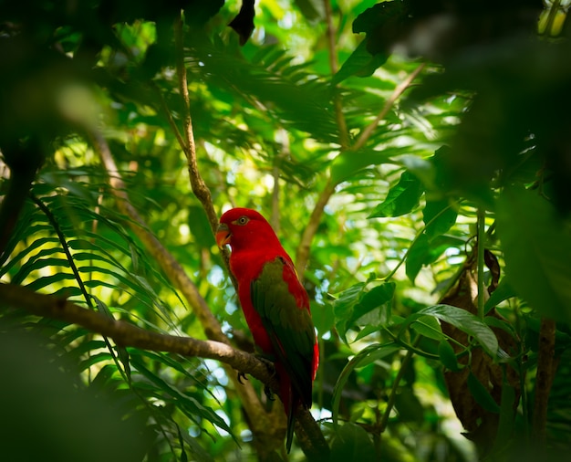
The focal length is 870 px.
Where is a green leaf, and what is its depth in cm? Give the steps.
Pixel: (461, 324)
Edge pixels: (420, 309), (497, 340)
Apparent span = sqrt((497 - 420)^2 + (340 - 309)^2) = 83 px
Actual span: about 9.5 cm
Distance from the camera = focal length * actual span / apparent span = 870 * 9.5 / 83 = 99.6 cm
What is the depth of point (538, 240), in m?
0.78
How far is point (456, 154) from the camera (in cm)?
66.8
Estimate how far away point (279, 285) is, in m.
1.49
